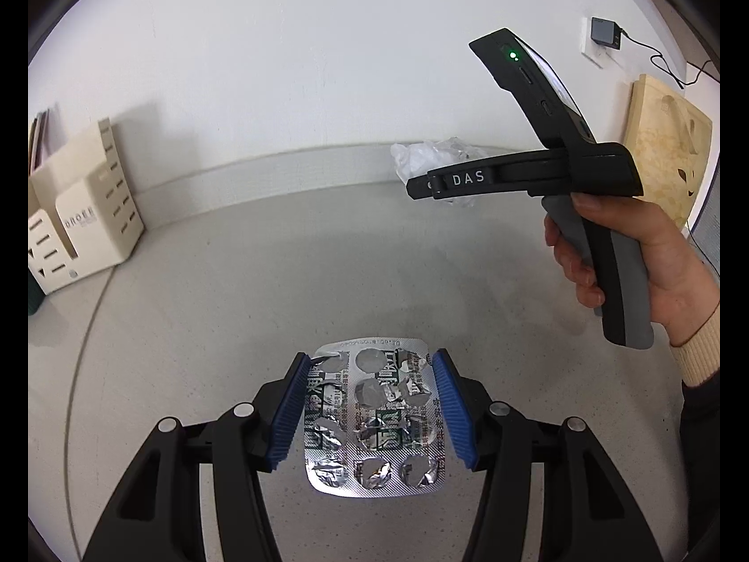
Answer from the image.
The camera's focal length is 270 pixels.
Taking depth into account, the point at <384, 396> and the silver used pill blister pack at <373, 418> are 11 mm apart.
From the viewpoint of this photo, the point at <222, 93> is 231 mm away.
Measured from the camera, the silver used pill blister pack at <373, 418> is 100 mm away.
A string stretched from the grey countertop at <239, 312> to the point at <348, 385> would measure 111 mm.
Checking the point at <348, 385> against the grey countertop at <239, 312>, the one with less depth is the point at <348, 385>.
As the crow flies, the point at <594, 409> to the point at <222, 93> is 452 mm.
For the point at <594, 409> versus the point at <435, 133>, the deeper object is the point at <435, 133>.
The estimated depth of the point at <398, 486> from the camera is 84 mm.
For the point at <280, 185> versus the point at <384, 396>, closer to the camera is the point at <384, 396>.
